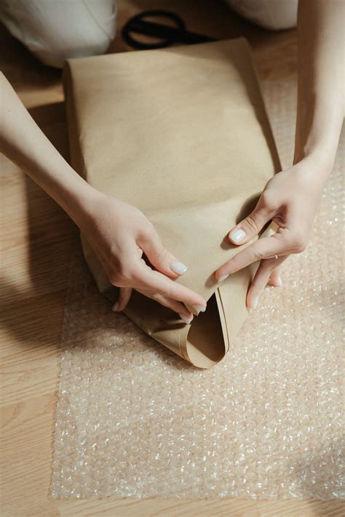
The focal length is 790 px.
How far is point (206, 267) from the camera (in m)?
0.738
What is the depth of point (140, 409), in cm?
77.5
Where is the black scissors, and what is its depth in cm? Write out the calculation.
Position in the image: (159, 30)
Endpoints: (123, 28), (214, 38)
Apparent size = √((214 - 123)² + (38 - 28)²) = 92 px
Real size ≈ 12.0 cm
Distance from the camera = focal length · real size / apparent size = 790 · 12.0 / 92 = 103.0 cm
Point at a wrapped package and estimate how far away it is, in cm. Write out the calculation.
Position in the image: (177, 169)
Endpoints: (154, 50), (212, 364)
Apparent size = √((212 - 154)² + (364 - 50)²) = 319 px
Real size ≈ 33.1 cm
Distance from the camera = focal length · real size / apparent size = 790 · 33.1 / 319 = 82.0 cm
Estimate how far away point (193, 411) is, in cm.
77.1
